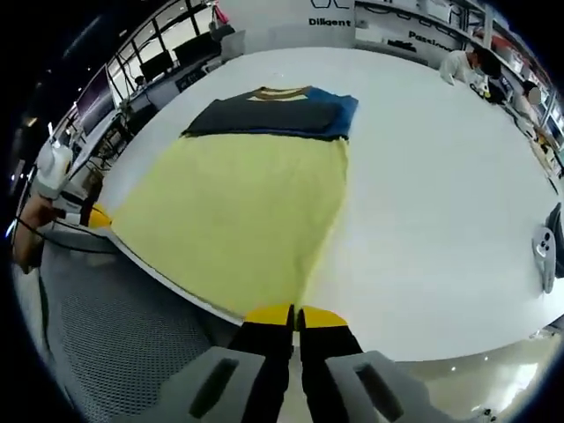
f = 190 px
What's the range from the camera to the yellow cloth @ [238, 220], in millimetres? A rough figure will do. 195
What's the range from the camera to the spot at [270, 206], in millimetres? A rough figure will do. 198
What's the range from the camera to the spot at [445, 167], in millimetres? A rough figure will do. 200
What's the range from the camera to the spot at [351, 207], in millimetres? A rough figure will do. 190
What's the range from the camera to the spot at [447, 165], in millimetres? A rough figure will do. 202
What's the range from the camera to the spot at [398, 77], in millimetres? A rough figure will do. 385
